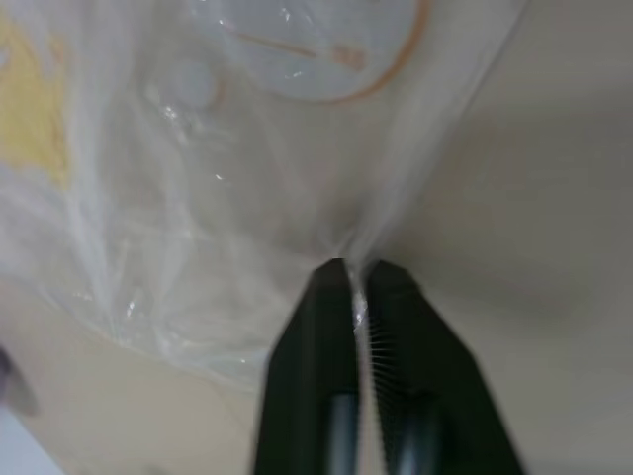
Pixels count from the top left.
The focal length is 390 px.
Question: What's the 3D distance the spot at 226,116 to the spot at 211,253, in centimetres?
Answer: 4.1 centimetres

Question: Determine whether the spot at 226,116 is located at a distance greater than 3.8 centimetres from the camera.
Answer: yes

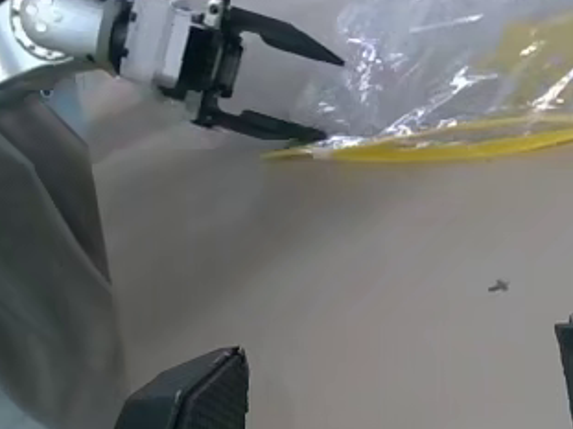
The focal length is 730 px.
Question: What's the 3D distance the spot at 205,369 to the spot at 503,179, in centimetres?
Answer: 30.0 centimetres

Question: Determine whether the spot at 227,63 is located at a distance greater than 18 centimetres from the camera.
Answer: yes

